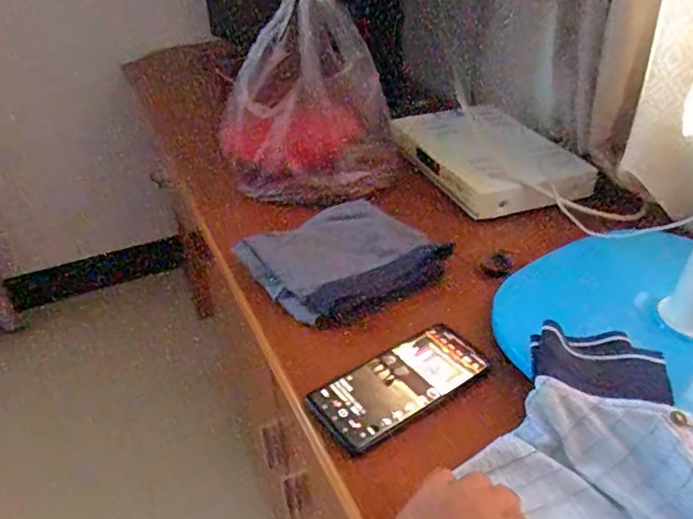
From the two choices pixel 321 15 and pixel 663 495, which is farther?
pixel 321 15

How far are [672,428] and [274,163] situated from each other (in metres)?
0.54

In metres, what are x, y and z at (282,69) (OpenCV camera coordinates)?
(-0.077, -0.227, 0.676)

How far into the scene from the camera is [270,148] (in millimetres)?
745

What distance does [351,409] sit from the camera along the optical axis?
0.47m

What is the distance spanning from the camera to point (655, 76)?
57.9cm

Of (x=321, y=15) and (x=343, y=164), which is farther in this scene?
(x=343, y=164)

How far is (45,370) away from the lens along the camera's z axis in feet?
4.48

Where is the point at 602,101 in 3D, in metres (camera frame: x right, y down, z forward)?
(0.340, -0.210, 0.752)

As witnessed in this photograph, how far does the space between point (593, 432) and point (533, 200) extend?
1.274 ft

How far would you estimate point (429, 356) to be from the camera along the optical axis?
0.52 meters

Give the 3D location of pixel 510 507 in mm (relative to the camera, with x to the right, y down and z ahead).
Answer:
(104, 158, 362)

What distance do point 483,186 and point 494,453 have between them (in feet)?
1.33

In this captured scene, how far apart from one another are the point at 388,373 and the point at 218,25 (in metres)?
0.39

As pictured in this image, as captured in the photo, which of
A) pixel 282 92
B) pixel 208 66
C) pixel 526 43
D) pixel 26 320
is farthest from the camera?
pixel 26 320

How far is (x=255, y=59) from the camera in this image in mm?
656

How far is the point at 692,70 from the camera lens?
55.7cm

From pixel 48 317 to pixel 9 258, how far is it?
9.17 inches

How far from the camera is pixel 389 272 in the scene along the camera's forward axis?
24.21 inches

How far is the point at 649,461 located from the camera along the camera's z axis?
15.84 inches

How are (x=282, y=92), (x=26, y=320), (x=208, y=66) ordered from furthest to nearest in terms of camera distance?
(x=26, y=320) → (x=282, y=92) → (x=208, y=66)

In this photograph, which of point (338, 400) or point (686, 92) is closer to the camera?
point (338, 400)

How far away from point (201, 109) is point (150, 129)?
0.214 feet
